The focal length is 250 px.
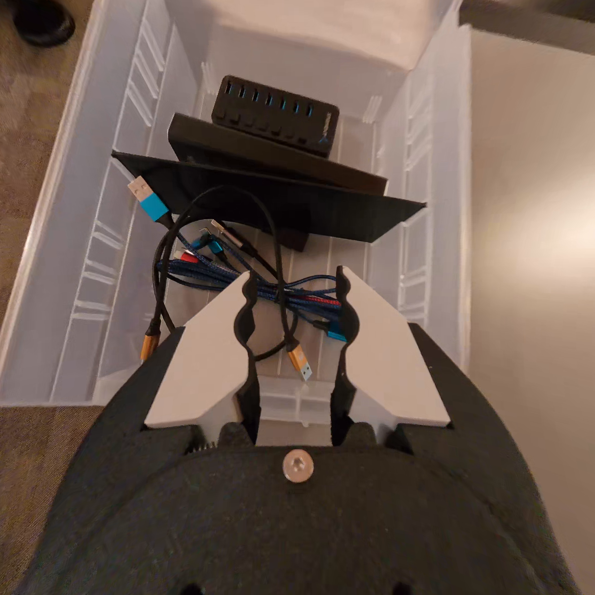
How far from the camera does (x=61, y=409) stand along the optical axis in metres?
0.961

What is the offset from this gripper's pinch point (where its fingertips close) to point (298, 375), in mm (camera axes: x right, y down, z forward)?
(1, 82, 61)

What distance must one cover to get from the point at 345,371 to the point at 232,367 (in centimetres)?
3.4

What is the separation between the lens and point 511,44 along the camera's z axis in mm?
290

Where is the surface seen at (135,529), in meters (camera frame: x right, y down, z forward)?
(-0.028, 0.039, 0.043)

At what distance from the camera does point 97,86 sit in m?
0.135

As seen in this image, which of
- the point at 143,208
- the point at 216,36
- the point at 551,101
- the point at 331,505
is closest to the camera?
the point at 331,505

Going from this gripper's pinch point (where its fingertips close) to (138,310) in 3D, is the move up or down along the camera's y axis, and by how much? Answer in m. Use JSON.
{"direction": "down", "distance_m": 0.026}

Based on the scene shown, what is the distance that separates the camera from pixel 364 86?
0.753 feet

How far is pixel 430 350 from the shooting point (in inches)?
3.22

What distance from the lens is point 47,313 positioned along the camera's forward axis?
0.401 ft

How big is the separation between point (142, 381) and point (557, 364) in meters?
0.341

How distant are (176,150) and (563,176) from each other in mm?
390

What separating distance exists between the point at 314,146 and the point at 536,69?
30.0 cm

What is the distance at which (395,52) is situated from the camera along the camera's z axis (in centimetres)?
26.8

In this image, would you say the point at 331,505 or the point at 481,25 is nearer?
the point at 331,505

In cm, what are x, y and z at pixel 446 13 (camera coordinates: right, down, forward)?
(10.3, -19.7, 17.3)

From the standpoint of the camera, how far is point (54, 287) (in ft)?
0.407

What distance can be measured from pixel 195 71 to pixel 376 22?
0.206m

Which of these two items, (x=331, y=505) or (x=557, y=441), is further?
(x=557, y=441)

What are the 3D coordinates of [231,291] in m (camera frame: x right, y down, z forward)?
(-0.030, -0.003, 0.112)

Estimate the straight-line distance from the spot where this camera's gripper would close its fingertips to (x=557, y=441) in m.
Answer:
0.291

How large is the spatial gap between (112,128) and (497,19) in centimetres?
43.7

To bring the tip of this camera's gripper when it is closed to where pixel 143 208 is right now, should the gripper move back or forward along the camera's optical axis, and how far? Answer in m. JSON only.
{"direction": "forward", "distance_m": 0.029}

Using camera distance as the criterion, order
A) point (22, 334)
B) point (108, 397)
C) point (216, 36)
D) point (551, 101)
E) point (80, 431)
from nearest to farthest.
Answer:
point (22, 334) → point (108, 397) → point (216, 36) → point (551, 101) → point (80, 431)

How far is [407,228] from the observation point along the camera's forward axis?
18.4 centimetres

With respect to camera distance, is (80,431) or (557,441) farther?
(80,431)
